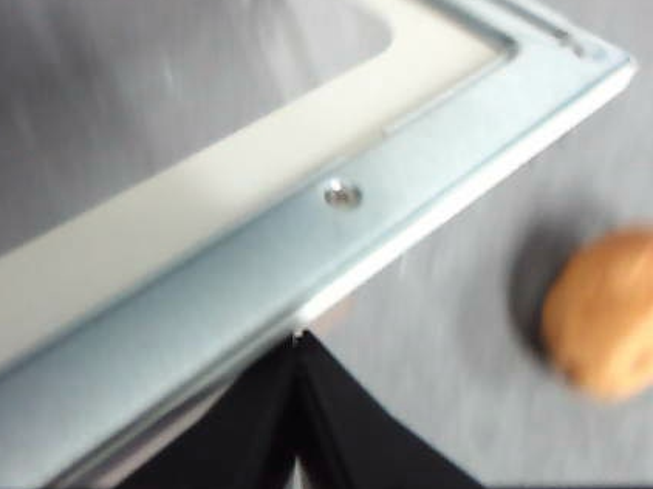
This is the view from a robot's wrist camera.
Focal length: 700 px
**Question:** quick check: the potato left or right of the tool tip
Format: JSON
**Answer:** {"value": "right"}

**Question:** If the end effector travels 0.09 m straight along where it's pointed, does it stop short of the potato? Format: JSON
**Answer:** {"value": true}

